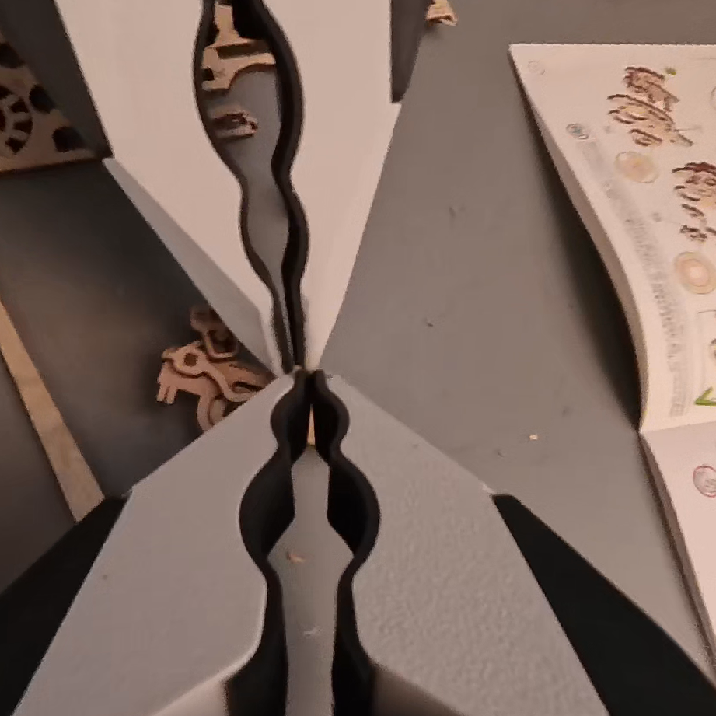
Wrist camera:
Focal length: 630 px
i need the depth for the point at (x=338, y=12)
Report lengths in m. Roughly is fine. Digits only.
0.13
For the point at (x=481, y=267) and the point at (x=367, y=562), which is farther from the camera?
point at (x=481, y=267)
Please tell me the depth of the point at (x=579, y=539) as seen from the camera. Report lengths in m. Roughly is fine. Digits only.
0.18
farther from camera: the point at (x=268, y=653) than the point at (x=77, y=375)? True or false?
False.
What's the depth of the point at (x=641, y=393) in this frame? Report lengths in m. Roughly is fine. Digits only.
0.20
